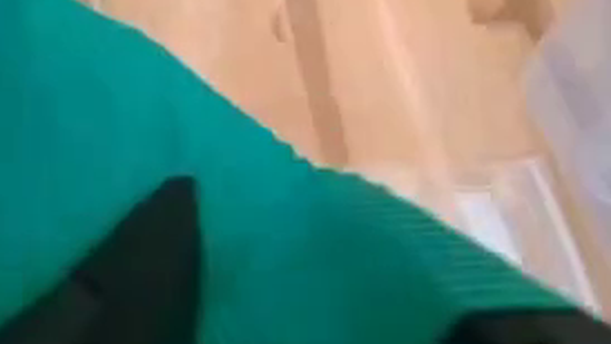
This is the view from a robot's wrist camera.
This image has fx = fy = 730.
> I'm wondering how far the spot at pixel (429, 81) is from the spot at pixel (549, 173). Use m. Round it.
approx. 0.06 m
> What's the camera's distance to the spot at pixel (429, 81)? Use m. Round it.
approx. 0.33 m
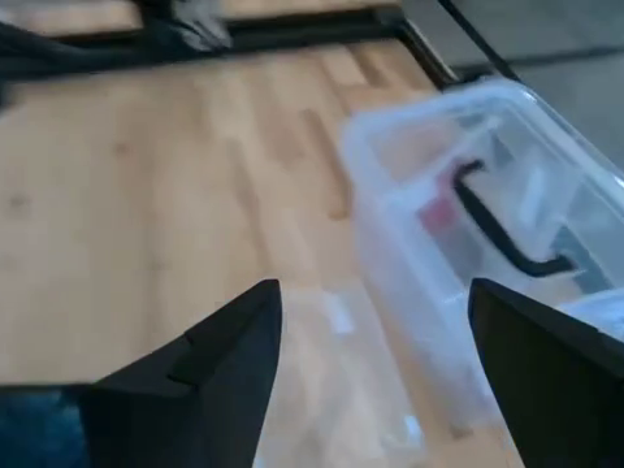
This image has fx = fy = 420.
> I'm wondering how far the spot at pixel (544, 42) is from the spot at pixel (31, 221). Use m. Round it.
approx. 2.41 m
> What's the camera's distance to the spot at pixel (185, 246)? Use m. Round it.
approx. 0.44 m
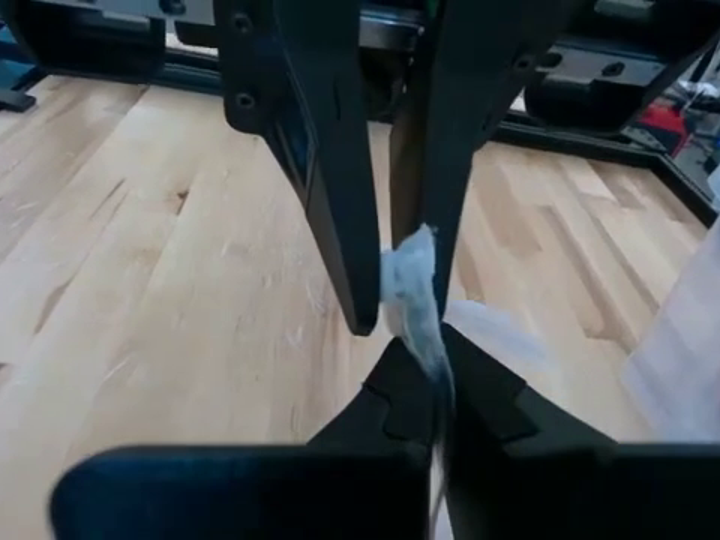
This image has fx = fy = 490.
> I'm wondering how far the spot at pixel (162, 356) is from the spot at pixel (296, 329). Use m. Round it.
approx. 0.08 m
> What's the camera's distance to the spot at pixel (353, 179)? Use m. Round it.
approx. 0.09 m
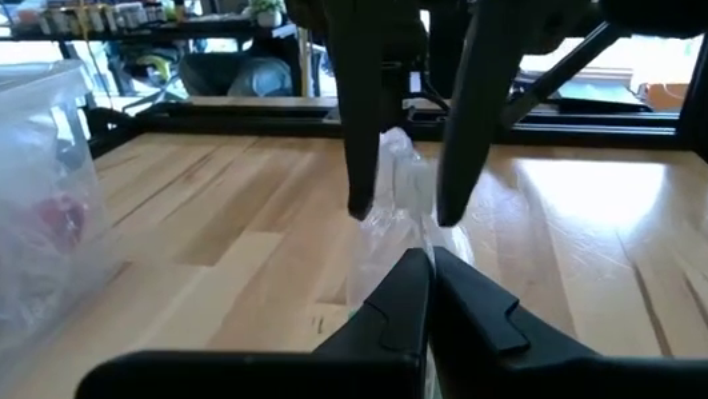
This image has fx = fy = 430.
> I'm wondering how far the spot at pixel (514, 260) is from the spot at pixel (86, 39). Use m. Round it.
approx. 2.32 m
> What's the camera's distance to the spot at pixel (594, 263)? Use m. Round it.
approx. 0.32 m
